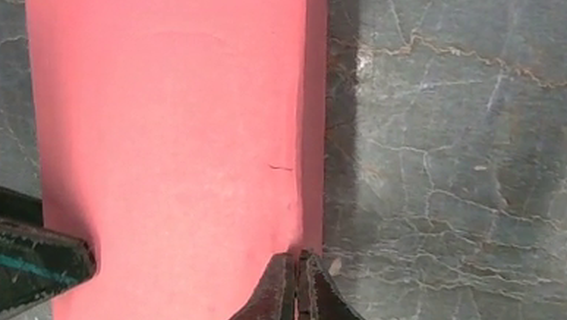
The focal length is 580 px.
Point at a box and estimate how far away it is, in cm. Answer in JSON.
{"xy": [178, 56], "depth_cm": 14.7}
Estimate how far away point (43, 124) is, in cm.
16.4
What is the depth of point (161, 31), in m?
0.15
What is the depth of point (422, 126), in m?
0.16
